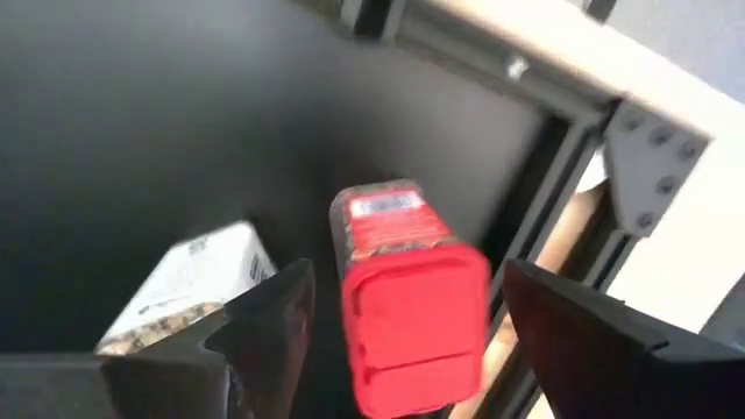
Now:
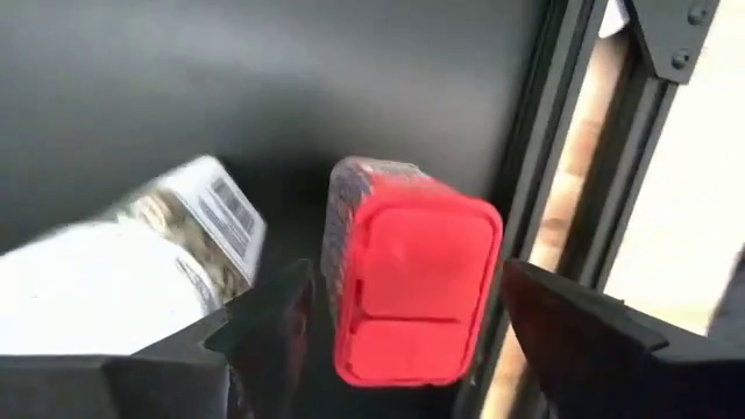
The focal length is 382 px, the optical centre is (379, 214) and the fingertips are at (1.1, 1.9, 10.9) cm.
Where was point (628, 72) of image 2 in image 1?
[599, 215]
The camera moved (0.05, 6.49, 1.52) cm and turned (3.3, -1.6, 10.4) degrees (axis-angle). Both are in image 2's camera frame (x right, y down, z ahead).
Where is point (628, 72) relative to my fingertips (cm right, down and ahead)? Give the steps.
Match in image 1: (599, 215)
Lens distortion: small
Corrected for the turn = (599, 215) rotated by (-3.3, 1.6, -10.4) degrees = (612, 196)
Disparity in y = 196 - 72 = 124 px
Pixels from centre = 196 - 214 = -18 px
Depth = (focal length * move down - pixels from centre * move ahead) / disparity = (382 * 6.49 - (-18) * 1.52) / 124 = (2479.18 - (-27.36)) / 124 = 2506.54 / 124 = 20.2 cm
Right of the camera ~ 13.4 cm
Down from the camera ~ -7.6 cm
Offset = (right, down, depth) - fingertips = (13.4, -7.6, 20.2) - (1.1, 1.9, 10.9) = (12.3, -9.5, 9.3) cm
Would closing now pinch that exact spot? no
